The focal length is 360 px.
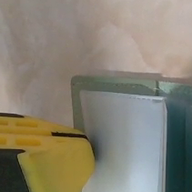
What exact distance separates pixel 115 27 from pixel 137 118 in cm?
4.1

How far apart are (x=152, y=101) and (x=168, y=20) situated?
0.101ft

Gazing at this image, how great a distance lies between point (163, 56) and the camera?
13.6cm

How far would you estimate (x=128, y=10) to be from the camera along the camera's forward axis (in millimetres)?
151

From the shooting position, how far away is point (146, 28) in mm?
143

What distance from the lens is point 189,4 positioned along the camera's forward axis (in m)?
0.124

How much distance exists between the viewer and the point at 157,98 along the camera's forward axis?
13.6cm

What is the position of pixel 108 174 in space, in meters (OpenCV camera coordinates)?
(0.006, 0.036, 0.162)

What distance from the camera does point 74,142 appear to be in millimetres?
153

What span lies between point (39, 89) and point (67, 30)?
0.046m

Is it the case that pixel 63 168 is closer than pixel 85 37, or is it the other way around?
pixel 63 168

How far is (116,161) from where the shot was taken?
0.158 meters

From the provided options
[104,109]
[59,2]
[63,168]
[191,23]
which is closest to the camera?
[191,23]

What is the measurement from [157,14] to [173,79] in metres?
0.026

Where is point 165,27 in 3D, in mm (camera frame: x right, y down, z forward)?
(26, -25, 134)

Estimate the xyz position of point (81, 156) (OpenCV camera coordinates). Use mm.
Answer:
(-6, 26, 155)

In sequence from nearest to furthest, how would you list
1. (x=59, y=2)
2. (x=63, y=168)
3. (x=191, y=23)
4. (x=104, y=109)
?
1. (x=191, y=23)
2. (x=63, y=168)
3. (x=104, y=109)
4. (x=59, y=2)

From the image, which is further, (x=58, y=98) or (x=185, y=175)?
(x=58, y=98)

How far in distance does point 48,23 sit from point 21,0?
0.036m

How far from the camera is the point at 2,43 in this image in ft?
0.844

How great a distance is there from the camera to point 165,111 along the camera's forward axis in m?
0.130

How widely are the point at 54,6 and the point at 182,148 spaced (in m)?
0.109

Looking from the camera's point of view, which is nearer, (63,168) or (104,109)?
(63,168)
